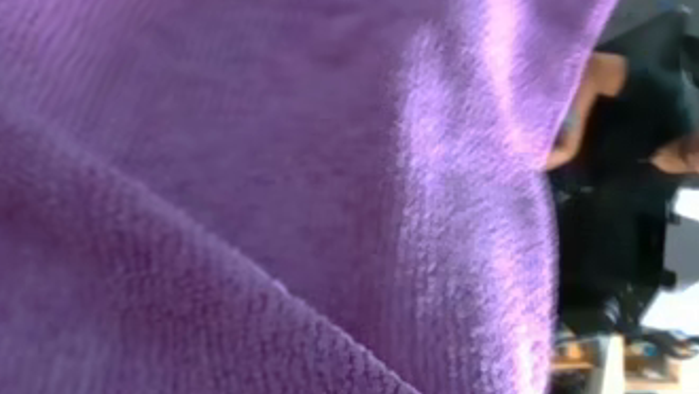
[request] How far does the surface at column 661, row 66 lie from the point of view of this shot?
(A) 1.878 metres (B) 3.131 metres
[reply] (A)
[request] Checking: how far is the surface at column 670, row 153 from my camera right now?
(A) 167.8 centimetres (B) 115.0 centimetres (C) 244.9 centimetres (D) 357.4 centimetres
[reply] (A)
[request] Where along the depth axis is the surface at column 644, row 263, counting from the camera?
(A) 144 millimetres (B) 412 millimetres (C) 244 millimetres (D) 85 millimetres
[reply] (B)
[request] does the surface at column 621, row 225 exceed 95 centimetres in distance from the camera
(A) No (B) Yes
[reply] (A)
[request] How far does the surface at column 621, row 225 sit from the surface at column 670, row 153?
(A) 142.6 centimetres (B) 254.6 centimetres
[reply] (A)
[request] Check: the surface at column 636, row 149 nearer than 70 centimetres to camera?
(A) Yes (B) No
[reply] (B)
